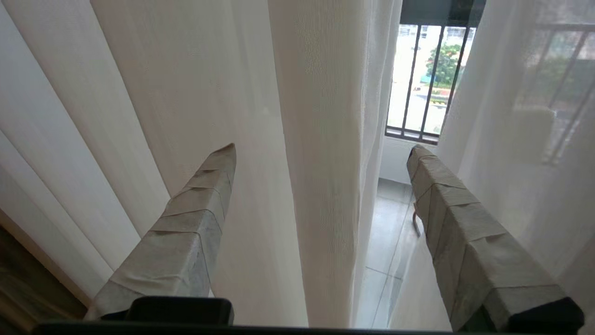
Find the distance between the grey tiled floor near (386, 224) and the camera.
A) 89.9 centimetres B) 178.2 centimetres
B
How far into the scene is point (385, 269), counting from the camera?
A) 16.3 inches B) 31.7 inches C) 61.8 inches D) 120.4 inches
C
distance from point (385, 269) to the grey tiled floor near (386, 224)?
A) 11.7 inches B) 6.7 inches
A
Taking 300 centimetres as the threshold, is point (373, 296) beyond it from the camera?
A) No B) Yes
A
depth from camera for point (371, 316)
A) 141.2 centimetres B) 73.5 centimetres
A
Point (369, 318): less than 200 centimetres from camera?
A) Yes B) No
A
